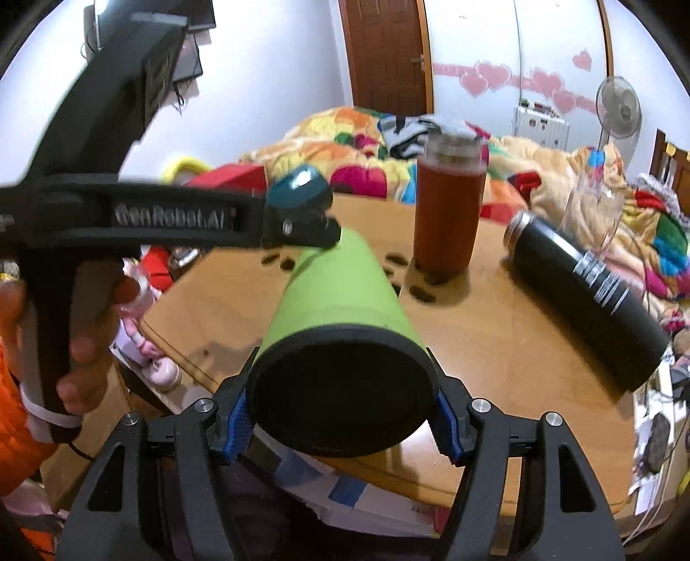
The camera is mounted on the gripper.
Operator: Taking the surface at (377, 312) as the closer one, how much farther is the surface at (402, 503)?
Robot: 12.7 cm
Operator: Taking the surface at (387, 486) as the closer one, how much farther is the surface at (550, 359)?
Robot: 3.9 cm
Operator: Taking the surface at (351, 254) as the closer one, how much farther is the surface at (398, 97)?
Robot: 202.3 cm
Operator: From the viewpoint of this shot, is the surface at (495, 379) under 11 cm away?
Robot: no
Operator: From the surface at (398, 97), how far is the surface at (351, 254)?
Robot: 283.9 cm
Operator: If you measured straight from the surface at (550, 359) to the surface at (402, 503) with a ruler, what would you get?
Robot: 20.9 cm
